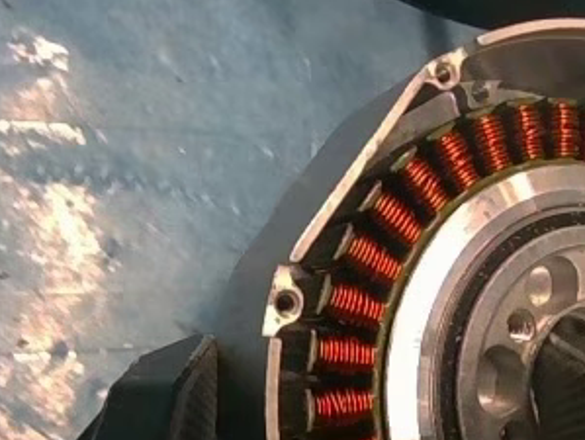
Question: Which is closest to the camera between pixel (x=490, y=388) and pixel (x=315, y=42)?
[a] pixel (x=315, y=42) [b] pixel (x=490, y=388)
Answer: [b]

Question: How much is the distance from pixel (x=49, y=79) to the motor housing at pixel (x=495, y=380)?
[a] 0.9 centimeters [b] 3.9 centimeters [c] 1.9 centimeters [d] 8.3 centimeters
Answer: [d]

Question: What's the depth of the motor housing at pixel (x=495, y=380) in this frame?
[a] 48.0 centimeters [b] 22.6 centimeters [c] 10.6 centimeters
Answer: [c]

